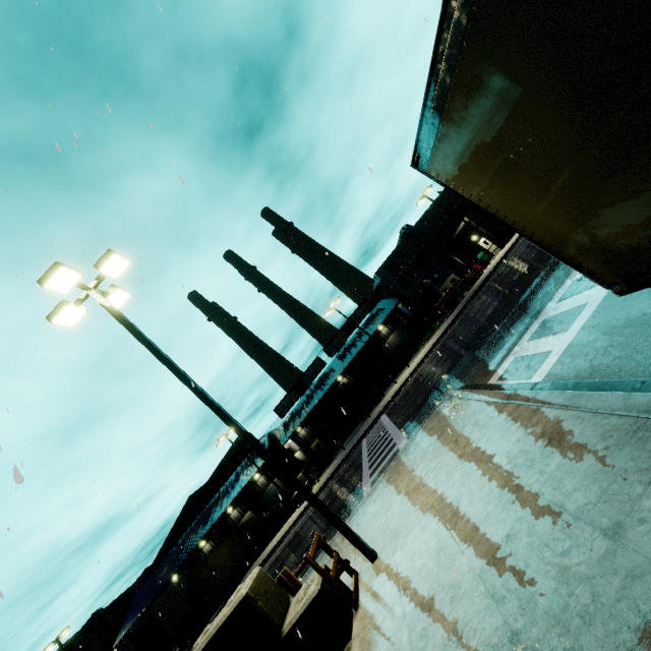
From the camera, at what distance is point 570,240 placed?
3465 mm

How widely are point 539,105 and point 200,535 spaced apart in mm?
42599

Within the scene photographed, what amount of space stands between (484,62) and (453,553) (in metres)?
5.80

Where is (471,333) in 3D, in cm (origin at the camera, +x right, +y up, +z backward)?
(774, -40, -1727)

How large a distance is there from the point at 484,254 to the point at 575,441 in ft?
108

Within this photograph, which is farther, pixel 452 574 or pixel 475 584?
pixel 452 574

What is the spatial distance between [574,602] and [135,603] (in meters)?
50.0

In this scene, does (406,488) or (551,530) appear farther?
(406,488)

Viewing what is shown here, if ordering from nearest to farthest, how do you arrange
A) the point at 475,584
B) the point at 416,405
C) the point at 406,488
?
1. the point at 475,584
2. the point at 406,488
3. the point at 416,405

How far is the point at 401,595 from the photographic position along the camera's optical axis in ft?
16.8

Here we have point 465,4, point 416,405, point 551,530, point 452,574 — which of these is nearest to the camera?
point 465,4

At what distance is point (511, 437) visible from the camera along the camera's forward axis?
555cm

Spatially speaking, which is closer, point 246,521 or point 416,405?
point 416,405

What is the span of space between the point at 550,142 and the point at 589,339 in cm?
496

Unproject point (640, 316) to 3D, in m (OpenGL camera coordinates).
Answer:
(5.08, 0.14, -5.25)

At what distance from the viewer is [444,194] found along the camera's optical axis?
4281 cm

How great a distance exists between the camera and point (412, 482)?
826 cm

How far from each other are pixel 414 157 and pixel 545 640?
501 centimetres

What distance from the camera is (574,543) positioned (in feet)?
10.3

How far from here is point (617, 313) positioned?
5902mm

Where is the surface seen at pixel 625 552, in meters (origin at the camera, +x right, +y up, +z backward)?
(2.46, -1.87, -2.67)

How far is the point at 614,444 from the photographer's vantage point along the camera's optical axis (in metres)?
3.54

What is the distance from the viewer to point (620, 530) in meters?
2.83
